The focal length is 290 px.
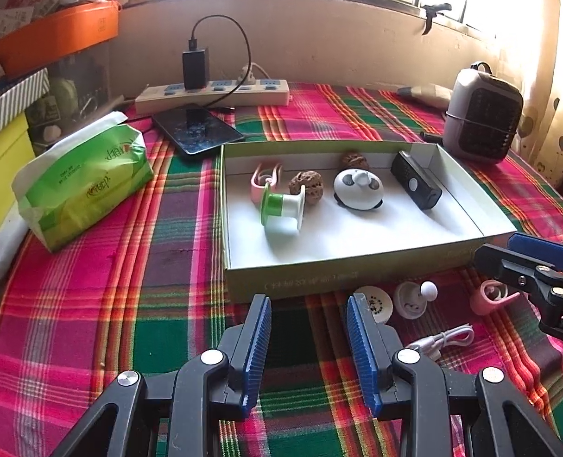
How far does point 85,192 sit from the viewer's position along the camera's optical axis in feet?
0.673

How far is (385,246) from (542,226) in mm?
248

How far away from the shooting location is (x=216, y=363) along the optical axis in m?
0.076

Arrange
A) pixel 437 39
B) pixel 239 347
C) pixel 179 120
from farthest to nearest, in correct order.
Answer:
pixel 437 39, pixel 179 120, pixel 239 347

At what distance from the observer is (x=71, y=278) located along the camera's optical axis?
0.179 meters

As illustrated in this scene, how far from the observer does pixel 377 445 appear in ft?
0.370

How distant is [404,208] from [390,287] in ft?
0.315

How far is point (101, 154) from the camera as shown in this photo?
22.6cm

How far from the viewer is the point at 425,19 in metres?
0.458

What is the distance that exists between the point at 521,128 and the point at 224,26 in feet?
2.110

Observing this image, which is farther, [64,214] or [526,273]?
[64,214]

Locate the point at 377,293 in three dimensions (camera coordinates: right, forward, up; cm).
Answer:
(5.8, 16.4, -4.0)

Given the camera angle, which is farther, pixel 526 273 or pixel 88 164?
pixel 88 164

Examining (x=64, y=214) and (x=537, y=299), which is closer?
(x=537, y=299)

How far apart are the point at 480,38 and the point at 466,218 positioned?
62.5 centimetres

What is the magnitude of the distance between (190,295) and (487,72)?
18.92 inches

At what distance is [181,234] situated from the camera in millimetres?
219

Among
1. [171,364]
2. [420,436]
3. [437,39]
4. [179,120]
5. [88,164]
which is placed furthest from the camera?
[437,39]

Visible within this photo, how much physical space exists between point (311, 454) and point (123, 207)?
0.245 meters

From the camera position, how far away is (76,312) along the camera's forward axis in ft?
0.524

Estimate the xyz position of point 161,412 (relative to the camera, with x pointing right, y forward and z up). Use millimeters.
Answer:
(-37, 66, -54)

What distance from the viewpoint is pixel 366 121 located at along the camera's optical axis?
406 mm

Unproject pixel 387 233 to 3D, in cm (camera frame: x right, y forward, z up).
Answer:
(8.8, 22.7, -0.4)
